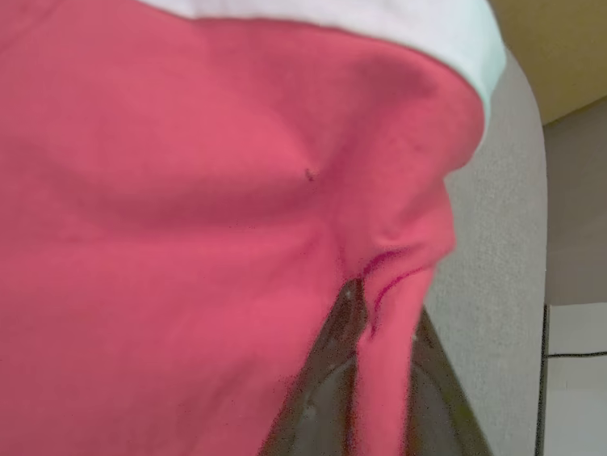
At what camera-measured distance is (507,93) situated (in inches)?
11.97

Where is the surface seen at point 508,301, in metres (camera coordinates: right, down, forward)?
(0.131, 0.046, 0.235)

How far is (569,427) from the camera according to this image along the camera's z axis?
2.021 feet

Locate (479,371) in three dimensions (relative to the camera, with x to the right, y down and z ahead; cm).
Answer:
(9.8, 8.0, 20.5)

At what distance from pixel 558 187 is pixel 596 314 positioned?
1.055 ft

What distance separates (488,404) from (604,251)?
1.118 feet

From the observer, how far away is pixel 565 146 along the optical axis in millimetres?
492

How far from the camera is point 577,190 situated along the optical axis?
45.9 centimetres

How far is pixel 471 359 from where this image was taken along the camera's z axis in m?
0.204

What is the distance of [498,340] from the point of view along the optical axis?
0.221 m

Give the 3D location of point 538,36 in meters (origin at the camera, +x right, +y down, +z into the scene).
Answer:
(0.240, -0.198, 0.387)

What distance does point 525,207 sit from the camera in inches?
10.83

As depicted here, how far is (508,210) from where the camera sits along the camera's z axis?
0.257 metres

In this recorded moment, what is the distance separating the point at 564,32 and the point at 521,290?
29.6 centimetres

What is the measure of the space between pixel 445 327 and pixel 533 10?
34.5cm

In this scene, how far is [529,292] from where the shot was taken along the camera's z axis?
253mm
